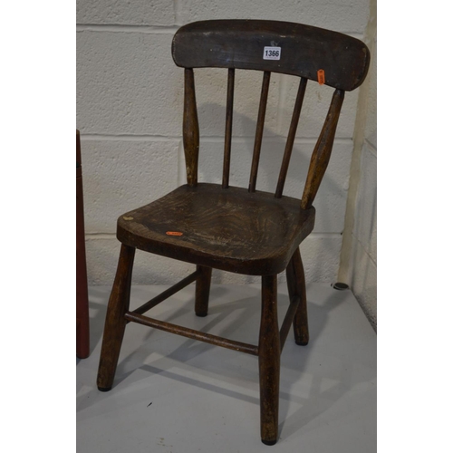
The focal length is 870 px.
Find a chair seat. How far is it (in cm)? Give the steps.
Location: (220, 227)
Edges: (119, 224), (309, 233)
Size in the image = sqrt((309 - 119)^2 + (233 - 224)^2) = 190 px
Actual size: about 33.0 cm
Depth = focal length * actual size / size in the image = 870 * 33.0 / 190 = 151.1 cm
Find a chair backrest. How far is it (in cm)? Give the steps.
Location: (268, 58)
Edges: (176, 63), (359, 85)
Size in the image = sqrt((359 - 176)^2 + (85 - 63)^2) = 184 px
Actual size: about 33.7 cm
Depth = focal length * actual size / size in the image = 870 * 33.7 / 184 = 159.3 cm
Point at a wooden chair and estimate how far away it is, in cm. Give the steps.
Location: (235, 208)
Edges: (198, 339), (285, 24)
Size in the image = sqrt((285 - 198)^2 + (339 - 24)^2) = 327 px
Actual size: about 58.5 cm
Depth = focal length * actual size / size in the image = 870 * 58.5 / 327 = 155.6 cm
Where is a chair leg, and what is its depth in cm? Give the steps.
Location: (269, 361)
Edges: (269, 275), (269, 444)
Size in the image = 444 - 275 = 169 px
Actual size: about 28.5 cm
Depth = focal length * actual size / size in the image = 870 * 28.5 / 169 = 146.7 cm
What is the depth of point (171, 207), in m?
1.586
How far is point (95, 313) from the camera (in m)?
1.873
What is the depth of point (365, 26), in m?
1.827
